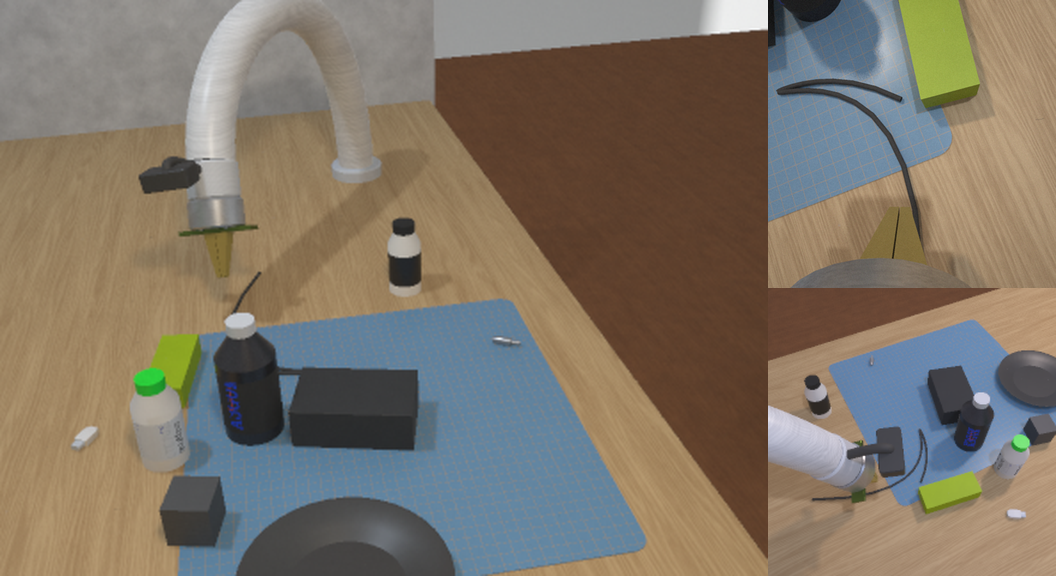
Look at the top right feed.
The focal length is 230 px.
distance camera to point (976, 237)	7.4 inches.
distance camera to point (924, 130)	8.0 inches.
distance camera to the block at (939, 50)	7.0 inches.
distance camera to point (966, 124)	7.8 inches.
